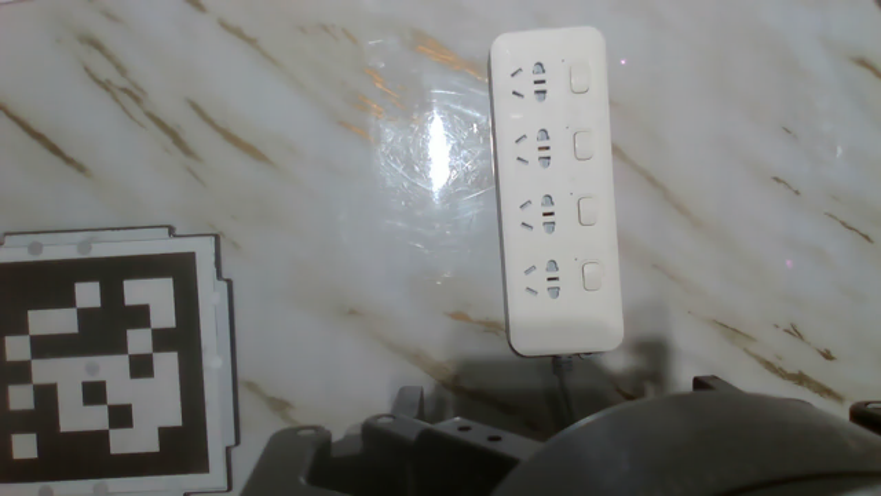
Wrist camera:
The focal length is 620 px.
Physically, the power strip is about 20.9 cm in length.
